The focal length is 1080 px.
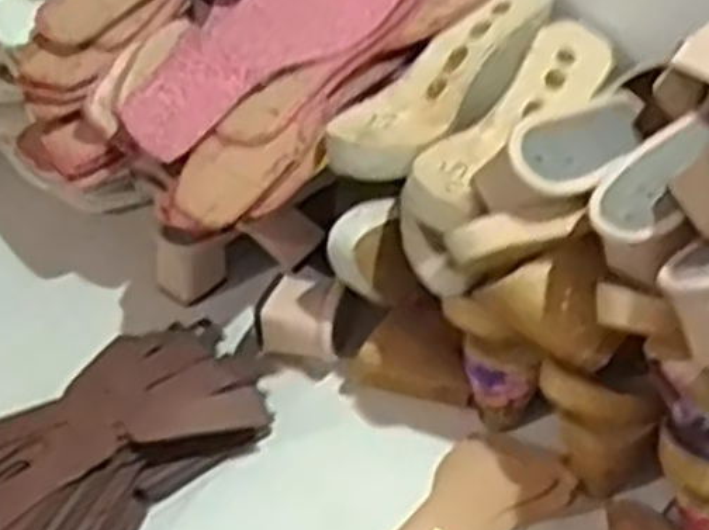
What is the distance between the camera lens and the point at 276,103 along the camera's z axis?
0.802 metres

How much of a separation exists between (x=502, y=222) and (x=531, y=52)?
0.193 meters

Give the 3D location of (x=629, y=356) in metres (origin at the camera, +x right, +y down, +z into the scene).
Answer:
(0.180, 0.060, 0.726)

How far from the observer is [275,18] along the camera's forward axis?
0.818 meters

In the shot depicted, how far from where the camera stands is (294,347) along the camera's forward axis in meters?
0.838

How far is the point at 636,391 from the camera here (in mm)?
726

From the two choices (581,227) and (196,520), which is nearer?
(581,227)

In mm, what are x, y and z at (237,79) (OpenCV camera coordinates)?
(-88, -140, 811)

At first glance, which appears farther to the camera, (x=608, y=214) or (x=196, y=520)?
(x=196, y=520)

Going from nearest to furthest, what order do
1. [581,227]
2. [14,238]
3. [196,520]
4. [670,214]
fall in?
[670,214] < [581,227] < [196,520] < [14,238]

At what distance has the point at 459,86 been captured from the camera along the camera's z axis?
0.816 meters

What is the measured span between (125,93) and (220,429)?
0.884 ft

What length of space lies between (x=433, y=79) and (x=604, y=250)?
220 millimetres

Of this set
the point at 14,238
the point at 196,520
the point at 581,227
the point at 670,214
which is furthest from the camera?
the point at 14,238

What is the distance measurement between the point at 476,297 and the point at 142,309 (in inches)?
12.33

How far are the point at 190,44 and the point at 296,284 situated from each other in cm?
20.6

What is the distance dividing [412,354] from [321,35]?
25.5 centimetres

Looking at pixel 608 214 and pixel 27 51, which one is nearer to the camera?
pixel 608 214

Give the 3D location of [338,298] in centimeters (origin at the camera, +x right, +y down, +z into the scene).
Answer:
(-1.3, 2.6, 84.4)

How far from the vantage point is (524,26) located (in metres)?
0.831

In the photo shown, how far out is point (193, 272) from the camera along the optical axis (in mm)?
904

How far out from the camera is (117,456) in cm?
73.1

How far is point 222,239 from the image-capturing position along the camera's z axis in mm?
907
